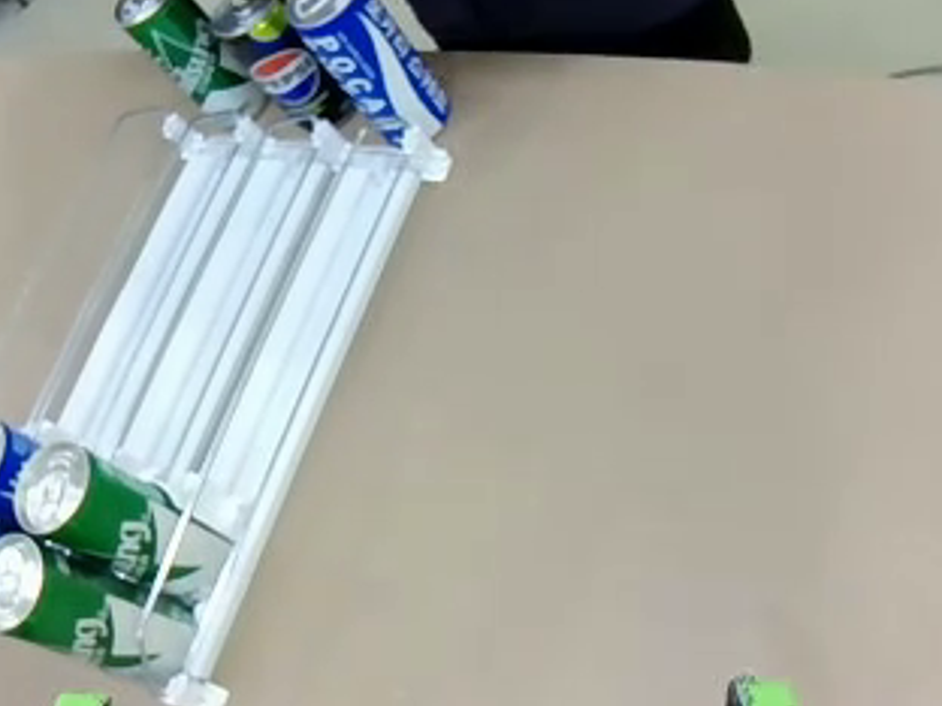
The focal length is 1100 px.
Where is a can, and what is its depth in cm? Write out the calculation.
Location: (357, 37)
Endpoints: (340, 82), (403, 31)
Apparent span = √((403 - 340)² + (82 - 31)²) = 81 px
Actual span ≈ 5.1 cm
Depth = focal length × actual span / apparent span = 1100 × 5.1 / 81 = 69.3 cm
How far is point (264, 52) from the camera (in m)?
0.694
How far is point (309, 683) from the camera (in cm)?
58.7
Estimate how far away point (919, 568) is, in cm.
47.5
